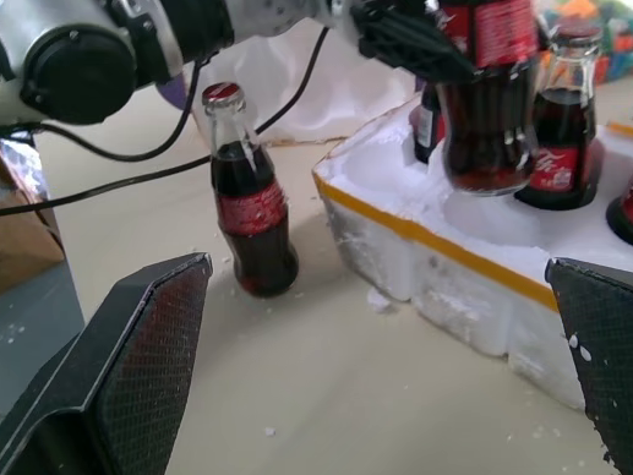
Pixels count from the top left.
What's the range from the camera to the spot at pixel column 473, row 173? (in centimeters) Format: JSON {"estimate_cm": 29}
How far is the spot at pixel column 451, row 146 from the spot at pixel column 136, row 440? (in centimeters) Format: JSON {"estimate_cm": 26}
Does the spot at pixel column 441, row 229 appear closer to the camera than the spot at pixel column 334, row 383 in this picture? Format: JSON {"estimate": true}
